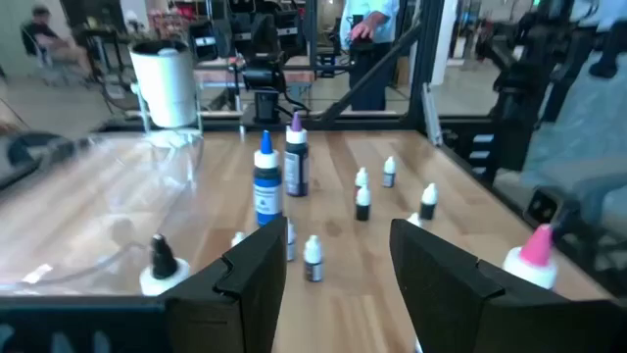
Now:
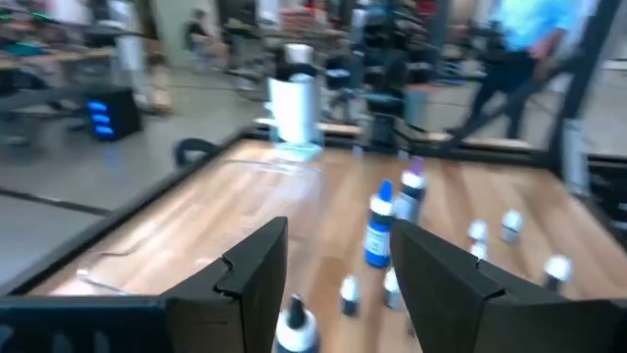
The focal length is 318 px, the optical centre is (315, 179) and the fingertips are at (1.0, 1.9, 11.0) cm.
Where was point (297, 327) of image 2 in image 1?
[168, 274]
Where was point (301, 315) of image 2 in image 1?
[171, 263]
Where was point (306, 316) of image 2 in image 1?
[179, 265]
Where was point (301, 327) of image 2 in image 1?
[170, 276]
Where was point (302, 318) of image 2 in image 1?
[172, 267]
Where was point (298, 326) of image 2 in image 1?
[167, 275]
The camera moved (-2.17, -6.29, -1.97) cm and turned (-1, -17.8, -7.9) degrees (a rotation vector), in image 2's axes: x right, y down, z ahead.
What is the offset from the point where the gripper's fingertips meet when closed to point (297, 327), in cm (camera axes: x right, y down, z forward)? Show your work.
Same point in image 1: (168, 274)
Lens distortion: small
With the camera's turn undone = (168, 274) rotated by (1, 17.8, 7.9) degrees = (266, 247)
Shift in y = 247 - 327 = -80 px
Pixels from centre = 247 - 179 = 68 px
Depth = (focal length * move down - pixels from centre * move ahead) / shift = (318 * (-6.29) - 68 * (-1.97)) / (-80) = (-2000.22 - (-133.96)) / (-80) = -1866.26 / (-80) = 23.3 cm
Right of the camera = (x - centre x) * depth / focal length = (297 - 315) * 23.3 / 318 = -1.3 cm
Down from the camera = (y - centre y) * depth / focal length = (327 - 179) * 23.3 / 318 = 10.8 cm
From the fingertips = (right, down, depth) - fingertips = (-1.3, 10.8, 23.3) - (1.0, 1.9, 11.0) = (-2.3, 8.9, 12.3) cm
Between the fingers? no
